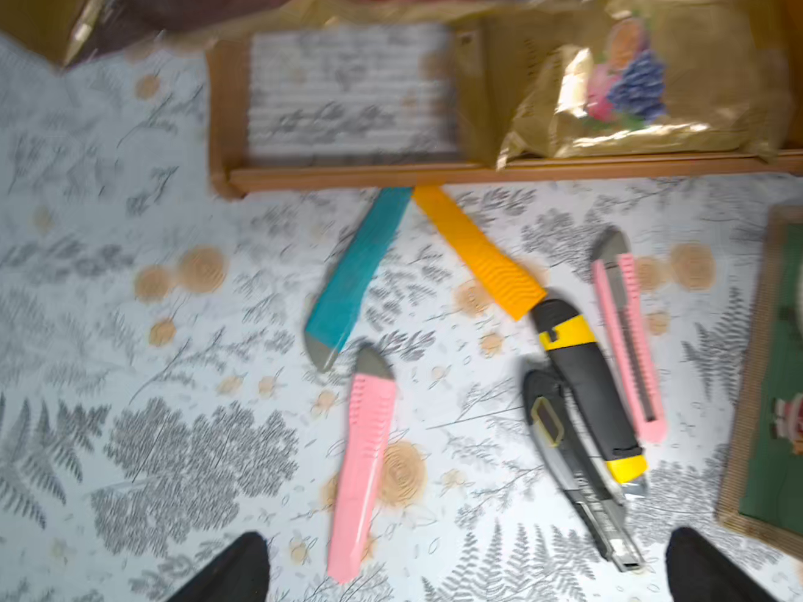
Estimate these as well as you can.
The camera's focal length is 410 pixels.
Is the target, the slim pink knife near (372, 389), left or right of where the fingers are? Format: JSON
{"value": "left"}
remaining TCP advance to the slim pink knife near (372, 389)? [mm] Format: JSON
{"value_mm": 193}
